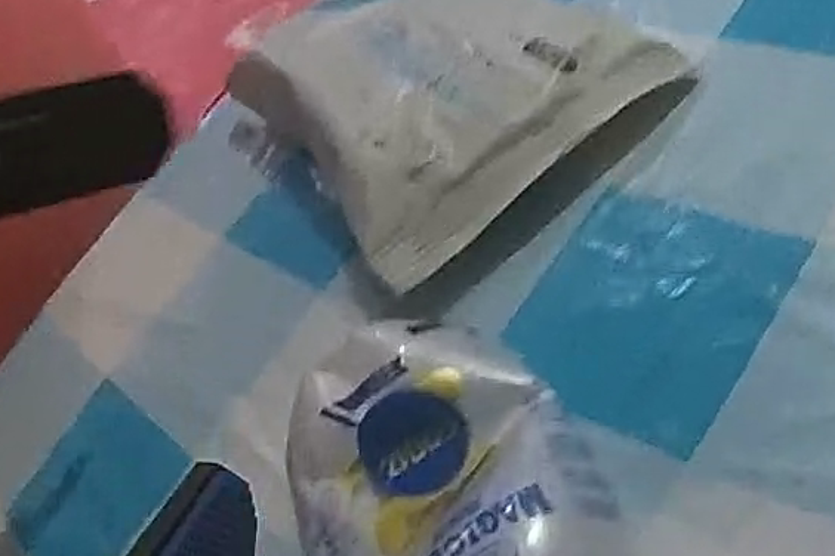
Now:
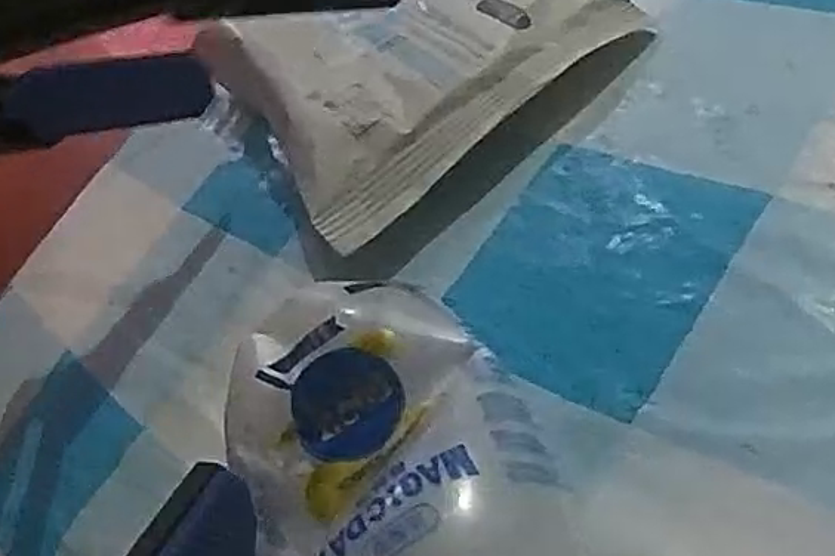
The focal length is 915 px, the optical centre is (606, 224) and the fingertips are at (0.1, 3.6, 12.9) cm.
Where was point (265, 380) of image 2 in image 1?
[330, 418]
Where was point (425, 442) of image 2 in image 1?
[496, 481]
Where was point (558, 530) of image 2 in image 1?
out of view
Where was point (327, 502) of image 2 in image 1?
[398, 536]
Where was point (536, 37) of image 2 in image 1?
[582, 81]
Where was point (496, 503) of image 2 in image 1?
[568, 538]
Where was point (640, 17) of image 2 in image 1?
[682, 62]
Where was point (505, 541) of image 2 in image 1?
out of view
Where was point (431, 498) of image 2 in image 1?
[508, 535]
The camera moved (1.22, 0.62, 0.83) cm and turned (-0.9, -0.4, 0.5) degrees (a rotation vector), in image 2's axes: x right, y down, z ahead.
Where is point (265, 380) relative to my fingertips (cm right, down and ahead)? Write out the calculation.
Same point in image 1: (330, 418)
Lens distortion: too large to triangulate
Depth by eye ≈ 16.8 cm
Right of the camera ≈ -6.6 cm
Down from the camera ≈ 3.1 cm
From the fingertips = (right, down, depth) - fingertips = (-6.6, 3.1, 16.8) - (0.1, 3.6, 12.9) = (-6.7, -0.5, 3.9) cm
Between the fingers? no
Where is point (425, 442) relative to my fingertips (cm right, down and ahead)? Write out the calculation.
Same point in image 1: (496, 481)
Lens distortion: small
Corrected for the turn = (496, 481) rotated by (0.9, 0.4, -0.5) degrees = (505, 466)
Shift in x = 505 - 425 = 80 px
Pixels from centre = 505 - 606 = -101 px
Depth = (focal length · move right - pixels from centre · move ahead) / shift = (915 · 1.22 - (-101) · 0.83) / 80 = (1116.3 - (-83.83)) / 80 = 1200.13 / 80 = 15.0 cm
Right of the camera ≈ -3.1 cm
Down from the camera ≈ 3.7 cm
From the fingertips = (right, down, depth) - fingertips = (-3.1, 3.7, 15.0) - (0.1, 3.6, 12.9) = (-3.2, 0.1, 2.1) cm
Between the fingers? no
